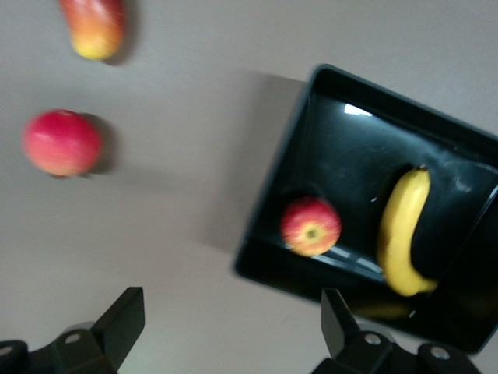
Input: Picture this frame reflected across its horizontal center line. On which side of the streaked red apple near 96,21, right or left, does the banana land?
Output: right
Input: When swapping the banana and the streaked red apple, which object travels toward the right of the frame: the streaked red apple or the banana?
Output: the streaked red apple
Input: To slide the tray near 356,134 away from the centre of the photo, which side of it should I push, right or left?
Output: left
